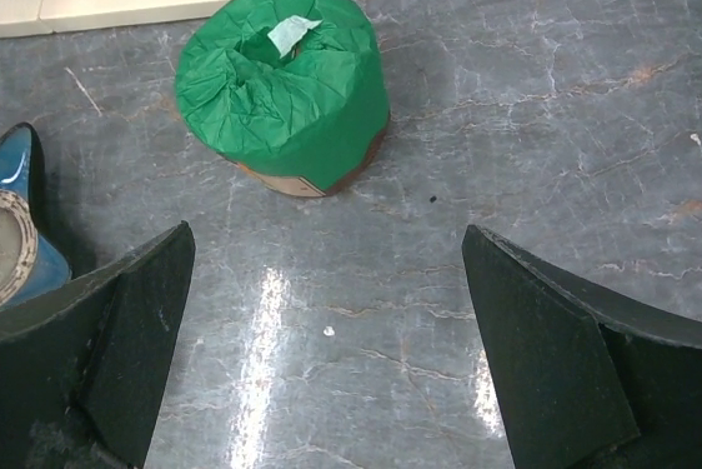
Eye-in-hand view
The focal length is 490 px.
Along the gripper's forward direction, how far do the fingertips have left to the green roll? Reply in plain English.

11.5 centimeters in the pointing direction.

How far should the hand move laterally to line up with the green roll? Reply in plain English.

For the green roll: 2.4 centimeters left.

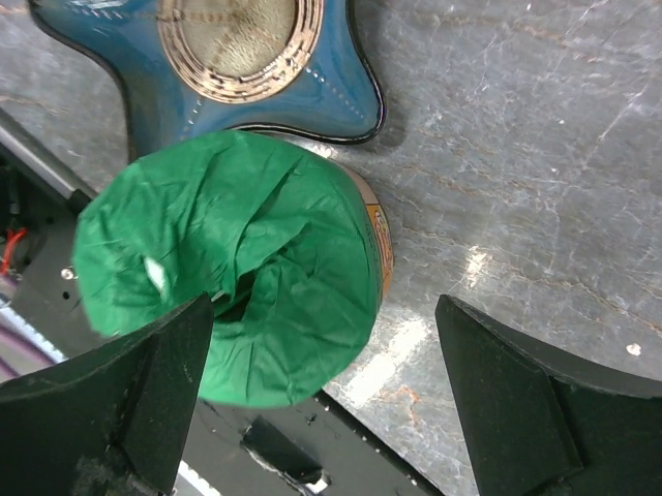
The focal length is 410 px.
How far should the hand move laterally to line up with the loose green roll @ [233, 265]? Reply in plain English.

For the loose green roll @ [233, 265]: 3.0 centimeters left.

